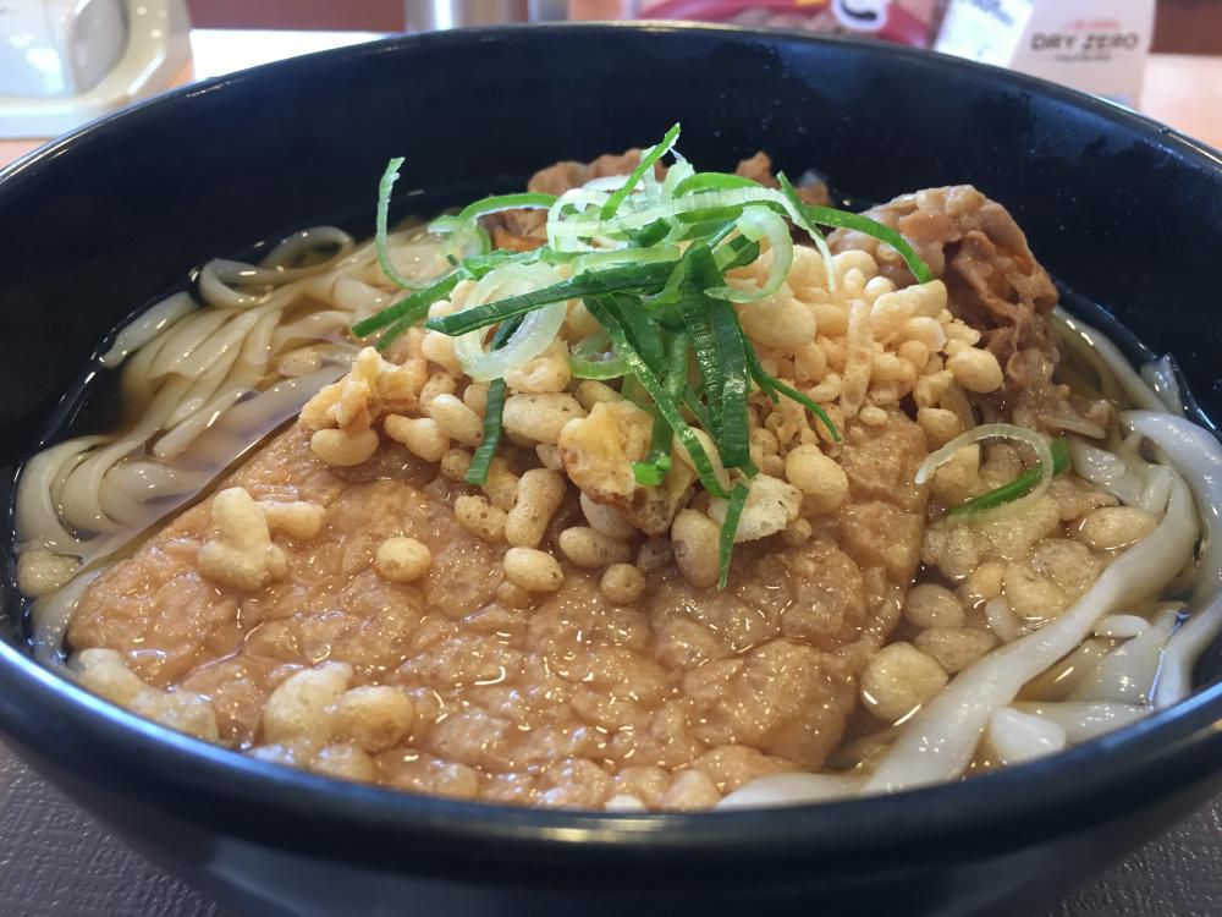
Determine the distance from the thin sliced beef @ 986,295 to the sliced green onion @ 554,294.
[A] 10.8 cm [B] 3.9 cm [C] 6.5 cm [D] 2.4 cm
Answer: [C]
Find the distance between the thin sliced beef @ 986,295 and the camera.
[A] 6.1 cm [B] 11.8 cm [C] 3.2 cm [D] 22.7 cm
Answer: [D]
